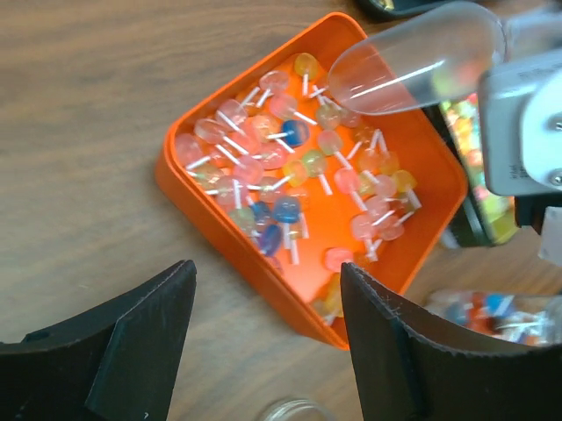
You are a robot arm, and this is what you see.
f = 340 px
[INFO] Euclidean distance the surface at column 342, row 63 to the surface at column 25, row 276: 9 in
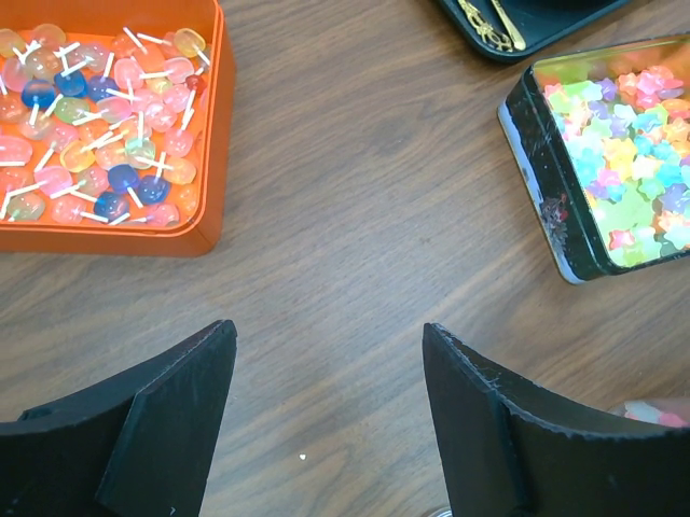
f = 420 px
[INFO] Euclidean distance the surface at column 426, row 474 to the surface at column 603, row 169: 11 in
